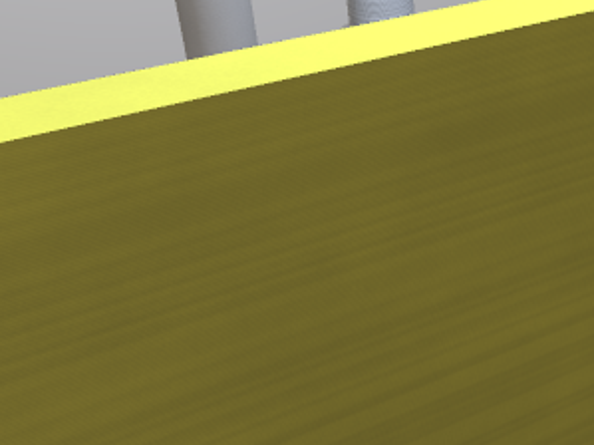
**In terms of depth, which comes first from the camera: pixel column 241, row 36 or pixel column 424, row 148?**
pixel column 424, row 148

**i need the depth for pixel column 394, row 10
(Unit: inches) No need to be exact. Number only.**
54

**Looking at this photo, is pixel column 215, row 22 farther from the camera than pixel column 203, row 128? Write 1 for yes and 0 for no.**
1

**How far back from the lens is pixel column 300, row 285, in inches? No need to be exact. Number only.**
10

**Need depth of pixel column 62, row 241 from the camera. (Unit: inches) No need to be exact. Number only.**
9

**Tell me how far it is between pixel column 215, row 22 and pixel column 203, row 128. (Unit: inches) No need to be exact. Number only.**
33

